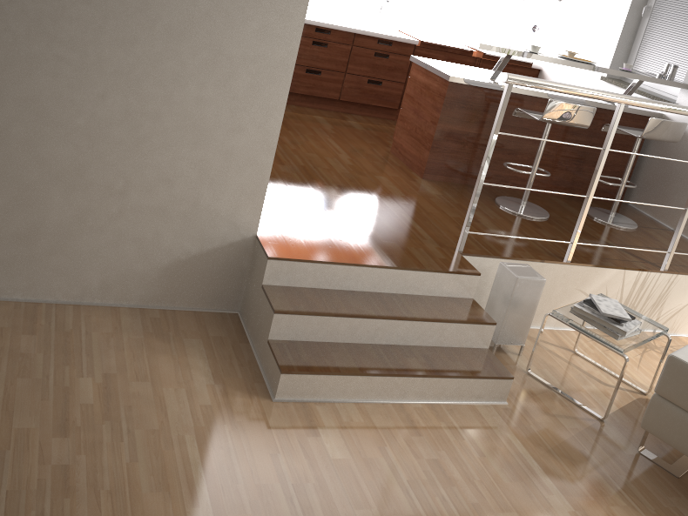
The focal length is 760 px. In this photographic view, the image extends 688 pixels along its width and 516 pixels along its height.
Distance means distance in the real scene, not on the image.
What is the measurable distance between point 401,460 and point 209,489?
0.85 meters

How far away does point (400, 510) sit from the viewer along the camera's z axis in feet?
10.0

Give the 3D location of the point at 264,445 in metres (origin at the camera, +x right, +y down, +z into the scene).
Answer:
(-0.32, 0.74, 3.19)

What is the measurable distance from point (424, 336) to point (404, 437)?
605 millimetres

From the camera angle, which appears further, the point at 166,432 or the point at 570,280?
the point at 570,280

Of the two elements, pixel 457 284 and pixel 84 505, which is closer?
pixel 84 505

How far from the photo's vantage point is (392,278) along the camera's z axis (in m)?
4.02

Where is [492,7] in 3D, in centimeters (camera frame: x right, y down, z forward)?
(155, -259, 771)

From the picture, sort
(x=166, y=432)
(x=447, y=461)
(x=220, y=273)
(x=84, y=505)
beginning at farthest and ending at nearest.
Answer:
1. (x=220, y=273)
2. (x=447, y=461)
3. (x=166, y=432)
4. (x=84, y=505)

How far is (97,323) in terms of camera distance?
3664 mm

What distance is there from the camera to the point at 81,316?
3681 millimetres

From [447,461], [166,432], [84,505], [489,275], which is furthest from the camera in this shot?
[489,275]

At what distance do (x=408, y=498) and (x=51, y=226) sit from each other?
1.98 meters

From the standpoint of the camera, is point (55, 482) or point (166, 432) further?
point (166, 432)

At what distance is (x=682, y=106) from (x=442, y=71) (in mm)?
1619

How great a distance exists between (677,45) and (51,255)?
5098mm

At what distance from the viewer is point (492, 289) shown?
442cm

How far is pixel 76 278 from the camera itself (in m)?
3.71

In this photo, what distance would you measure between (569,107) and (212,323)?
9.02 ft

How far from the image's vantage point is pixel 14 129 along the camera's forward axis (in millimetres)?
3286

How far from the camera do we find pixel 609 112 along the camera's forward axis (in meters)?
5.91

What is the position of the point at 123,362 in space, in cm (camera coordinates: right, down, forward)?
(-98, 46, 344)

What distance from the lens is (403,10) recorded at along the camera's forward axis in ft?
24.3
